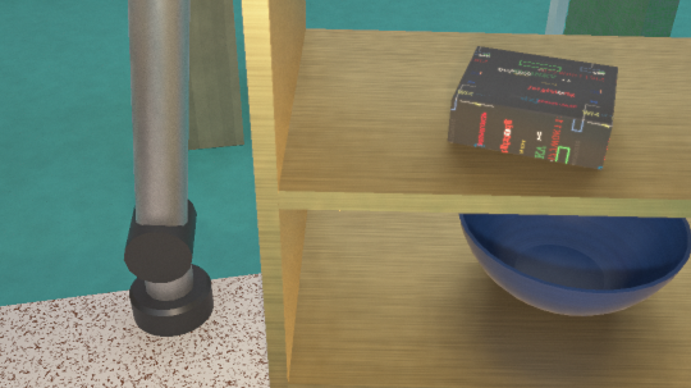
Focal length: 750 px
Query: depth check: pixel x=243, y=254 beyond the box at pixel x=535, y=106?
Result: Yes.
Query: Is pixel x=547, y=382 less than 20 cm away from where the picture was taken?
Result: No.
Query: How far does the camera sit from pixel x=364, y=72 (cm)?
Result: 49.8 cm.
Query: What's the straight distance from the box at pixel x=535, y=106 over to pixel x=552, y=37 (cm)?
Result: 17.2 cm.
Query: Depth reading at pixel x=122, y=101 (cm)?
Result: 272.0 cm.
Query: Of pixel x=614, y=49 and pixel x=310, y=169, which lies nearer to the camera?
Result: Pixel x=310, y=169.
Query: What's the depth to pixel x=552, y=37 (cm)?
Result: 55.0 cm.
